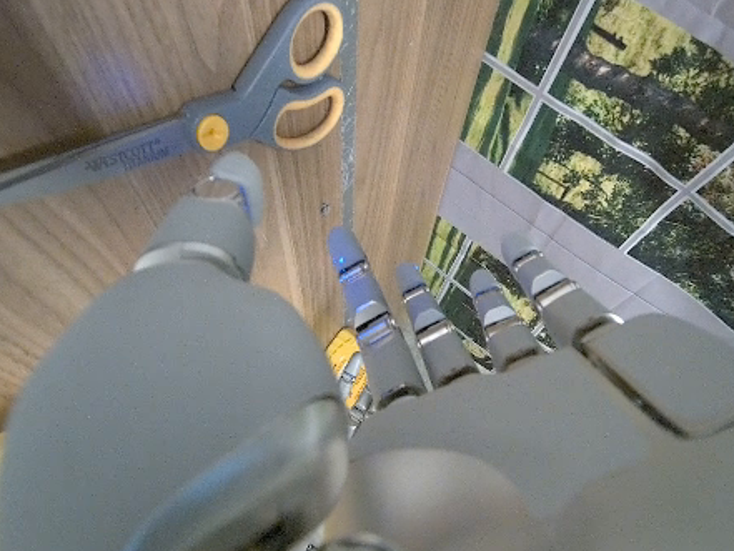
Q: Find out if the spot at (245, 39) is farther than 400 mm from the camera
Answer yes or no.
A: No
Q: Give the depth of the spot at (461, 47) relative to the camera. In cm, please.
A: 39.7 cm
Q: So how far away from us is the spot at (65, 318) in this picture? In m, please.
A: 0.205 m
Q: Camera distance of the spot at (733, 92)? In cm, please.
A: 30.6 cm
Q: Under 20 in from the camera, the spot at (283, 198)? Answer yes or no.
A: Yes
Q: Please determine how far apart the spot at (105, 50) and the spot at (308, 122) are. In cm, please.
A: 12.5 cm
